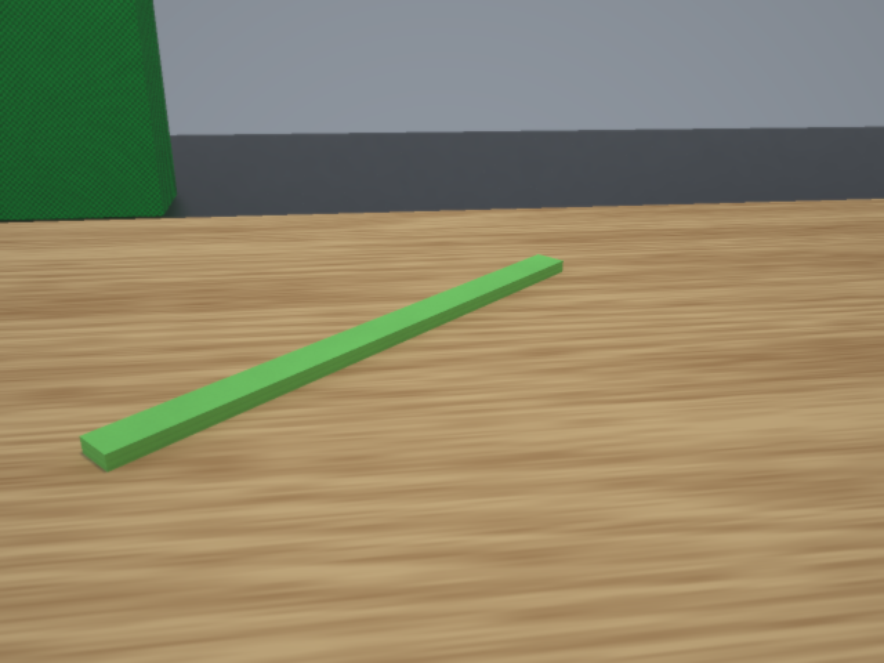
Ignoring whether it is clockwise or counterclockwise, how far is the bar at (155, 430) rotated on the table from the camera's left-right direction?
About 49 degrees

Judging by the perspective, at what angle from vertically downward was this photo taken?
About 66 degrees

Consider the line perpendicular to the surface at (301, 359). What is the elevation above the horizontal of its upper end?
About 90 degrees

